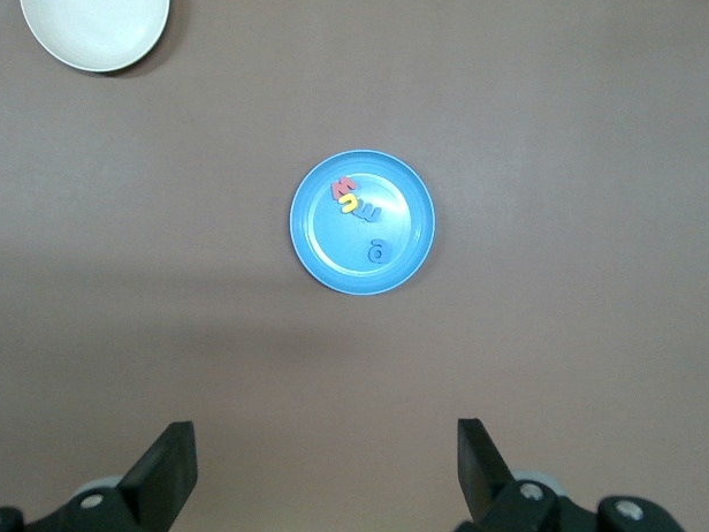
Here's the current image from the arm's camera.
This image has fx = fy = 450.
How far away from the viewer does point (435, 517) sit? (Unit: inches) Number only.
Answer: 26.5
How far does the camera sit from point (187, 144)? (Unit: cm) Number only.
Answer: 62.5
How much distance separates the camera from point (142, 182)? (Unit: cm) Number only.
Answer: 63.2
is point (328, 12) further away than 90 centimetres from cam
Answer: No.
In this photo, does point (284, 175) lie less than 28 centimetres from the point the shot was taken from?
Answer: No.
